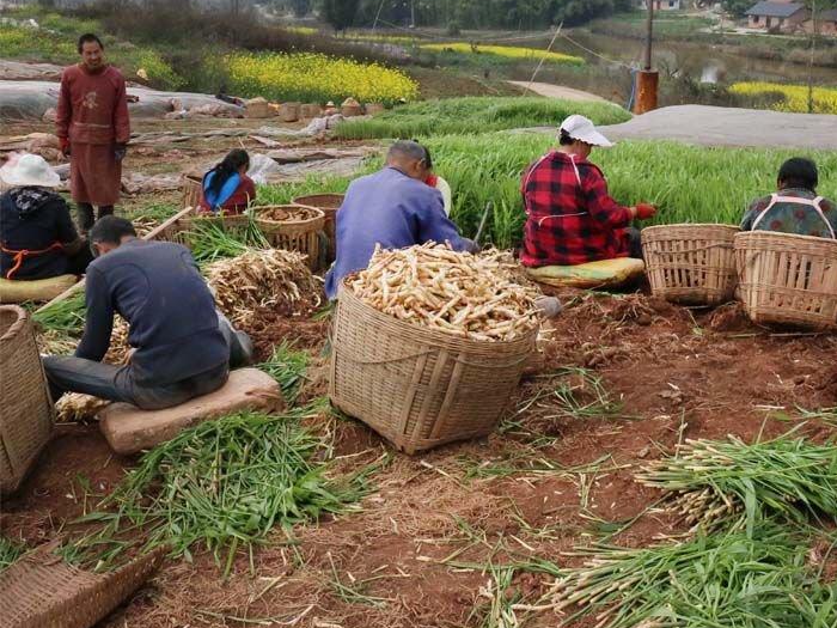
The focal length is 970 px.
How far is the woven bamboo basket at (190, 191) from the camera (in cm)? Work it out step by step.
Opposite edges: (192, 172), (192, 208)
Real span ≈ 26.2 cm
Apparent span = 208 − 172 = 36 px
Depth = focal length × real span ÷ apparent span = 970 × 26.2 ÷ 36 = 705.9 cm
